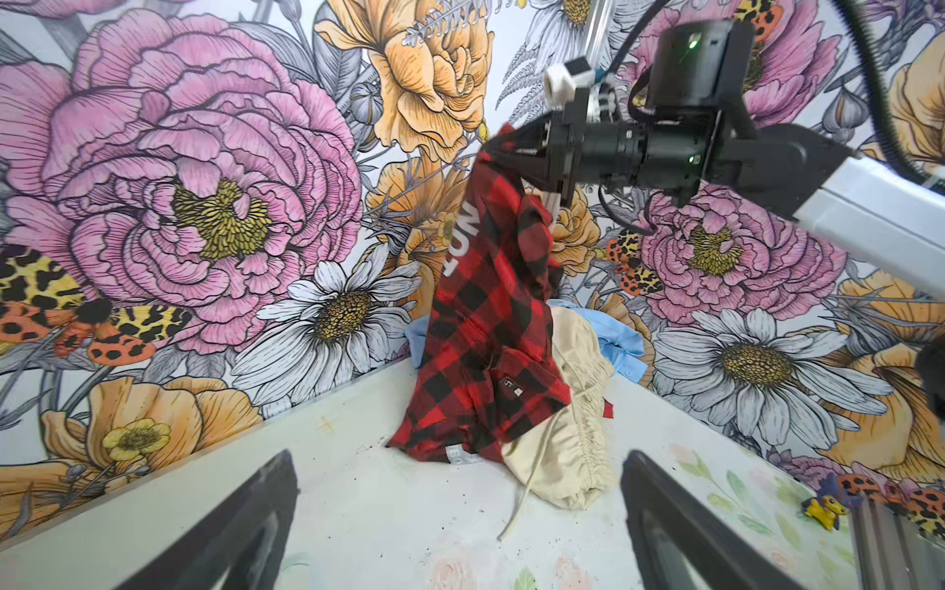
Question for the scene: gripper goes 0.5m ahead in its facing direction — is the cloth at x=490, y=386 still beyond it? Format: JSON
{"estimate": false}
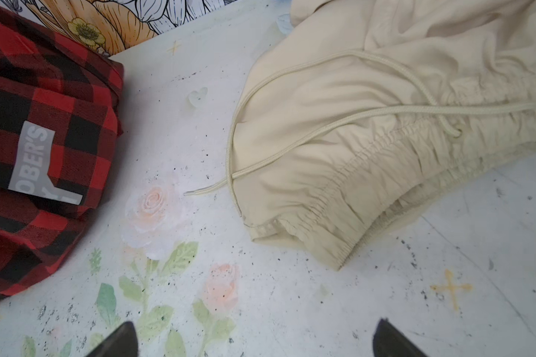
Question for the scene: gripper goes 0.07m ahead in its facing direction — is the beige garment at x=499, y=29 still beyond it? Format: JSON
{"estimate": true}
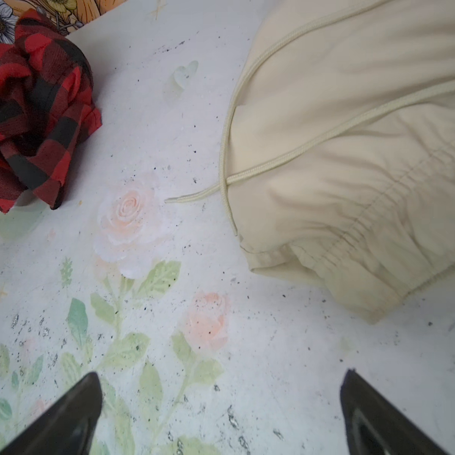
Question for the scene: gripper goes 0.1m ahead in its facing direction — is the cloth at x=13, y=125 still beyond it? Format: JSON
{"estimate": true}
